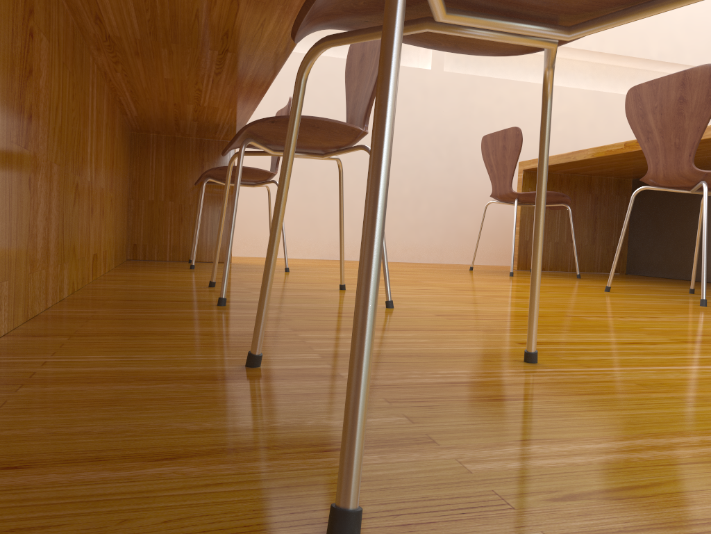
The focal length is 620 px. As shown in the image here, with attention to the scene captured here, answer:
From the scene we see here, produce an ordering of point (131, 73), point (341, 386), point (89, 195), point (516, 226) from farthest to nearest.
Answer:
point (516, 226) > point (131, 73) > point (89, 195) > point (341, 386)

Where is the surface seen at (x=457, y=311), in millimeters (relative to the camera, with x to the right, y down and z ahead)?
(219, 97, 1329)

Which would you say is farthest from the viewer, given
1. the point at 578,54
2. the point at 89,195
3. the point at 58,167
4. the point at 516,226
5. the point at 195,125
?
the point at 578,54

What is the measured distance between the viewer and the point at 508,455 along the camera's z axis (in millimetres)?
446

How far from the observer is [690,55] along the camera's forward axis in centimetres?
437

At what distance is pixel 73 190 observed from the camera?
1.31 m

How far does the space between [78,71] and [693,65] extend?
4396 millimetres

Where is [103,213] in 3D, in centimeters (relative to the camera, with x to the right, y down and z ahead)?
(-74, -16, 182)

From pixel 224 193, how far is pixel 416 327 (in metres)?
0.74

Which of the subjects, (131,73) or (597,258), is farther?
(597,258)

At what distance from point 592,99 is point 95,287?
12.1ft

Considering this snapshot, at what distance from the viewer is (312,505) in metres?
0.35

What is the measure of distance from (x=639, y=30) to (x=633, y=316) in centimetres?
358

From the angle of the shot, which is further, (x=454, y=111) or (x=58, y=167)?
(x=454, y=111)

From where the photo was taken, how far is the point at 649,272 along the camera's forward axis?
3456mm

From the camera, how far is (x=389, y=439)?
0.47 meters

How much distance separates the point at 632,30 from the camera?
13.9 ft

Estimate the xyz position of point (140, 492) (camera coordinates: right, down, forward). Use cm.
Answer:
(-12, 13, 36)

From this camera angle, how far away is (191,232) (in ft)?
9.09

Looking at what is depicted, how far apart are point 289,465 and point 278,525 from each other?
84 mm

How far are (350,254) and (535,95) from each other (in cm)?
163

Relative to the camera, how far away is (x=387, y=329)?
1023mm

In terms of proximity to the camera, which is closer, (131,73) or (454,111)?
(131,73)
